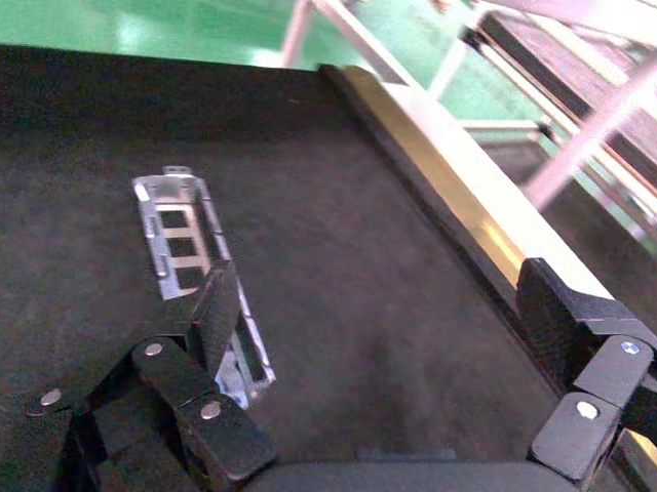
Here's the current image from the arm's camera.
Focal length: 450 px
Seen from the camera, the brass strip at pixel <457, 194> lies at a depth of 39.2 centimeters.
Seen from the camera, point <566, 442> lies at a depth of 7.5 centimeters.
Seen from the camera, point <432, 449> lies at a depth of 24.0 centimeters.
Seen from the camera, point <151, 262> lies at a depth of 24.0 centimeters.
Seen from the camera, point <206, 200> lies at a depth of 27.6 centimeters.
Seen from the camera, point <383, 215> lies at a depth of 34.3 centimeters.
